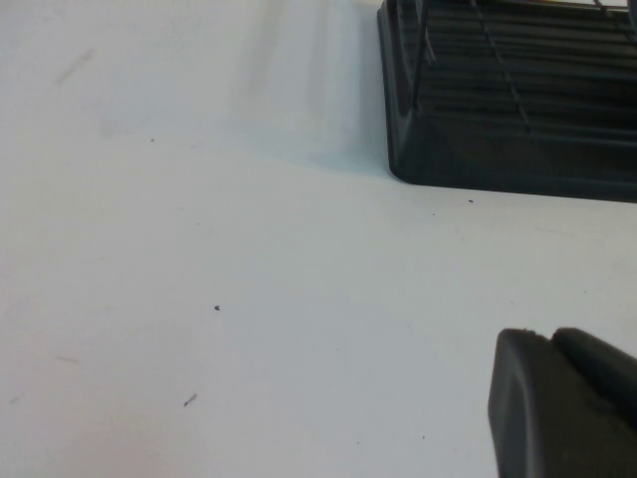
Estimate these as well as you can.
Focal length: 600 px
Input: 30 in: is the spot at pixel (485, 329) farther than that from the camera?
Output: no
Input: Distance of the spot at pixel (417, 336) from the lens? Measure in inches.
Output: 11.6
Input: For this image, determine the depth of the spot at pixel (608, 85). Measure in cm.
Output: 43.8
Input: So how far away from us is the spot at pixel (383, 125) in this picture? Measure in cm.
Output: 43.1
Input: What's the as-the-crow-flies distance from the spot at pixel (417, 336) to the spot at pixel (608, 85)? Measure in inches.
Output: 10.5
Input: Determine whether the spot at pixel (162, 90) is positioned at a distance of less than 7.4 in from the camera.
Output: no
